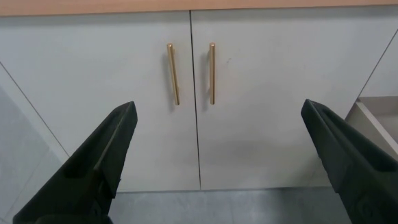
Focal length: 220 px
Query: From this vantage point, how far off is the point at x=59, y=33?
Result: Roughly 445 mm
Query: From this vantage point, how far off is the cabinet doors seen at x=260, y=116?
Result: Roughly 606 mm
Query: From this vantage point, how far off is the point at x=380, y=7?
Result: Roughly 404 mm
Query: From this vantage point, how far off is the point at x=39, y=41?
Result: Roughly 456 mm
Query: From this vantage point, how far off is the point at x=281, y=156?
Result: Roughly 732 mm
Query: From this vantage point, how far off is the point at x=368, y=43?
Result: Roughly 455 mm
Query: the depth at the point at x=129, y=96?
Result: Roughly 555 mm
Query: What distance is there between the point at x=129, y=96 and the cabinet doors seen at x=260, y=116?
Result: Roughly 346 mm
